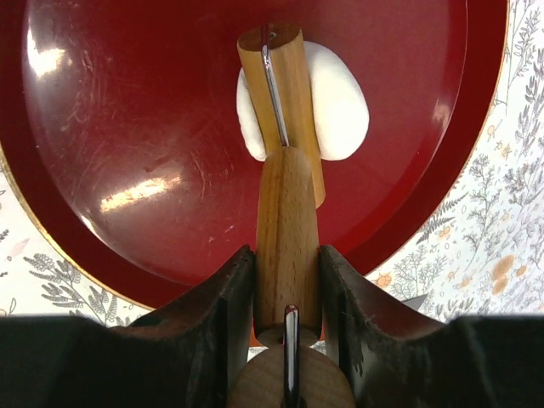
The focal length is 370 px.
what depth is the surface at <512, 286> at
I need it in cm. -> Approx. 50.3 centimetres.
From this vantage point, how far off is the surface at <58, 117> in cm? -> Approx. 18.2 centimetres.
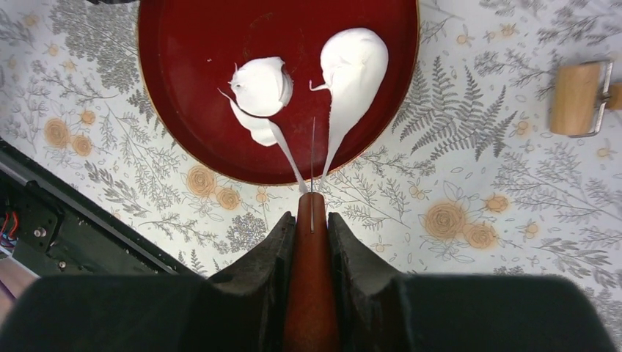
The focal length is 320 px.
what depth is the surface at <383, 237> at
I need it in cm. -> Approx. 36.3 centimetres.
From this vantage point, how far off is the surface at <112, 246> in cm? -> Approx. 43.1 centimetres.
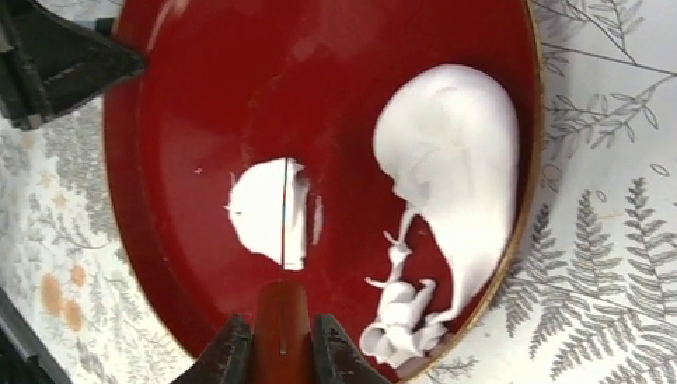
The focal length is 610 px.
what depth is the surface at <74, 192> at
I need it in cm. -> Approx. 49.5 centimetres.
From this vantage point, how far off is the surface at <297, 59> in cm? -> Approx. 34.5 centimetres.
